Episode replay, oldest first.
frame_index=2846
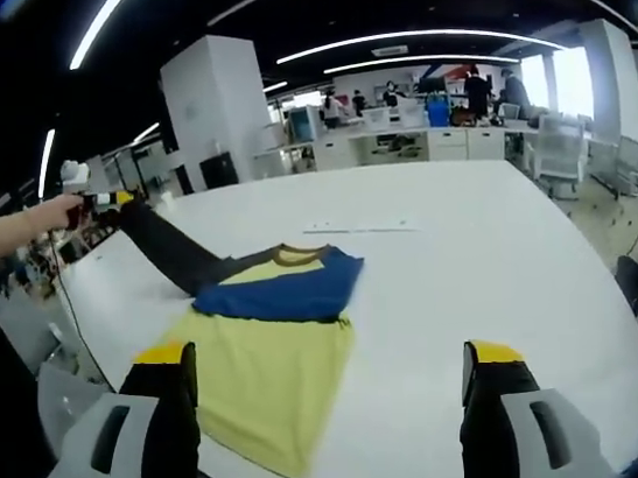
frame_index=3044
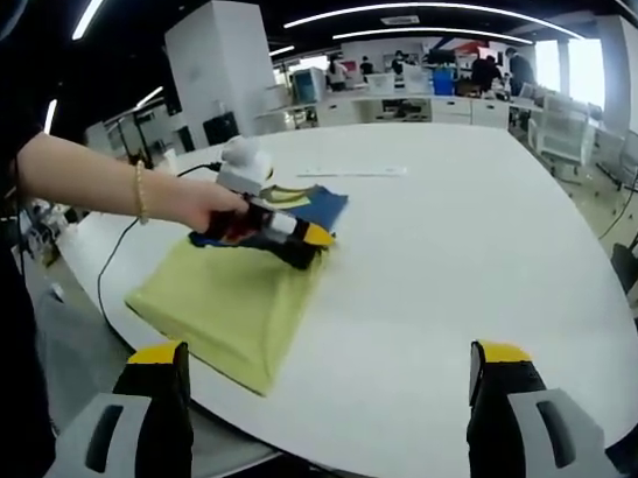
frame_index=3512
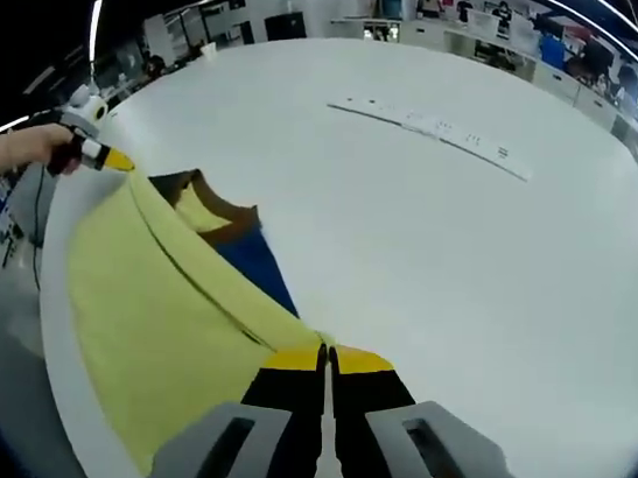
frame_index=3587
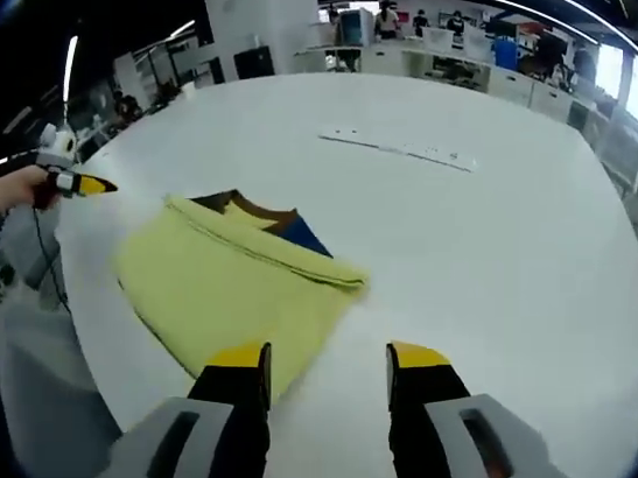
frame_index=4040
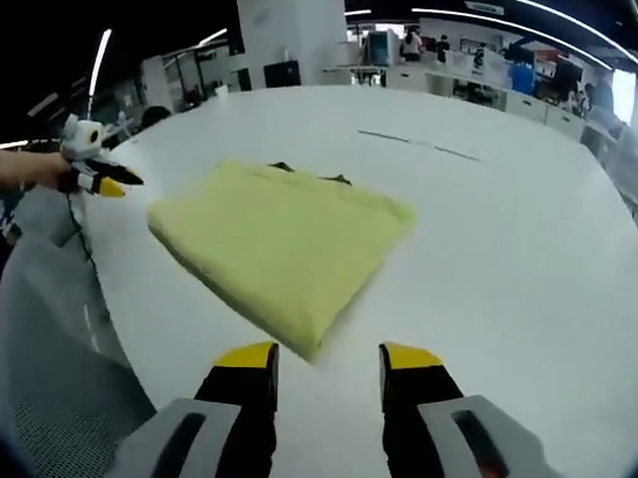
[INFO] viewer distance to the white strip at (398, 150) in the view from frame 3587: 15.5 in
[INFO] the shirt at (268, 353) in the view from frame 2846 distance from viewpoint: 13.0 in
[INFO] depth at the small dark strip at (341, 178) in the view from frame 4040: 13.7 in
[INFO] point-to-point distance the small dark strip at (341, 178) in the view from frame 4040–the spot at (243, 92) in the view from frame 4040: 58.4 in
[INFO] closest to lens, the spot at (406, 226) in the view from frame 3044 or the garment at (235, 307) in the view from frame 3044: the garment at (235, 307) in the view from frame 3044
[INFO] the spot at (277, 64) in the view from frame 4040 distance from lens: 89.6 in
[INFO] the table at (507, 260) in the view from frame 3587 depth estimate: 8.7 in
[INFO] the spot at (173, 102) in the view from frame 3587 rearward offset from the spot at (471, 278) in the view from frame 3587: 42.6 in
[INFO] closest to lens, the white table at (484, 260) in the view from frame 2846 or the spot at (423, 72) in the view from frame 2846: the white table at (484, 260) in the view from frame 2846
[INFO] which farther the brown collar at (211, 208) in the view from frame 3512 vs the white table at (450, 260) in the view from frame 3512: the brown collar
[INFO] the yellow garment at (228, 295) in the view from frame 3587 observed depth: 9.7 in
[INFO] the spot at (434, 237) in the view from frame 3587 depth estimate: 10.4 in
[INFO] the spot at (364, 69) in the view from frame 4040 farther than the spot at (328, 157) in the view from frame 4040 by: 63.1 in
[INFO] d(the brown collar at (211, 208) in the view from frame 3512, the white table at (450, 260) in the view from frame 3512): 8.5 in
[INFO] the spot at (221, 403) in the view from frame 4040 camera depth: 2.4 in
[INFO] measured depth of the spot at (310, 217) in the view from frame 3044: 18.4 in
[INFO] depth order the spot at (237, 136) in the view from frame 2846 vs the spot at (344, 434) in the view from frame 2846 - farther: the spot at (237, 136) in the view from frame 2846
